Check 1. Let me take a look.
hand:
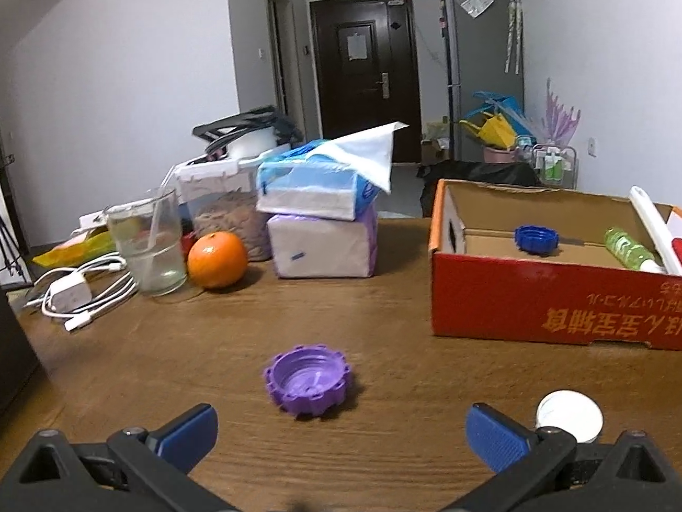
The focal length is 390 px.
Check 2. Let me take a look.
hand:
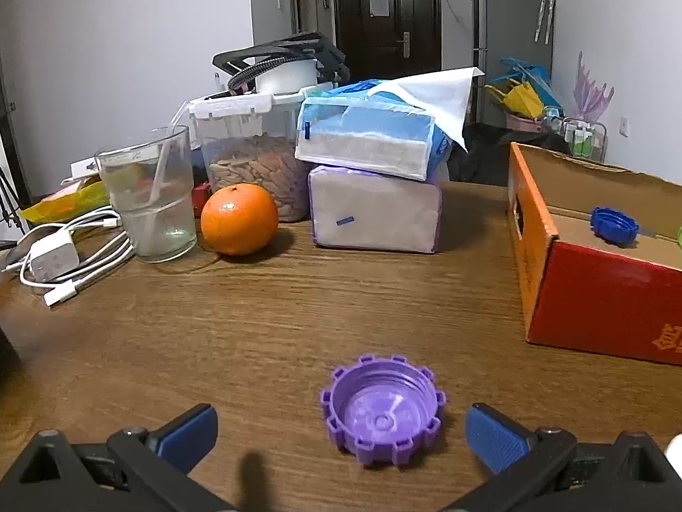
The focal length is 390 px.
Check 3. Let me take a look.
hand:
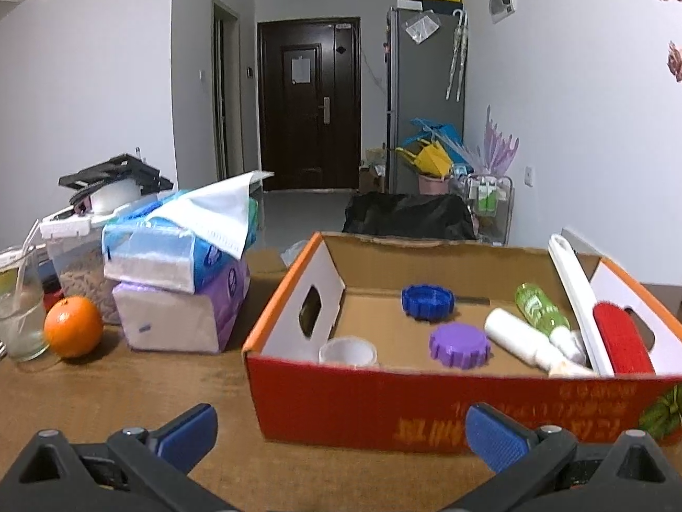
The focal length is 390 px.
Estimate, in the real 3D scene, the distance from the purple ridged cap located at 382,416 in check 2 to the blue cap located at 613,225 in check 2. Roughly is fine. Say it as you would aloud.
Thirty-one centimetres.
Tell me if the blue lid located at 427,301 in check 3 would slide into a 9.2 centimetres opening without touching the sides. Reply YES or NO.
YES.
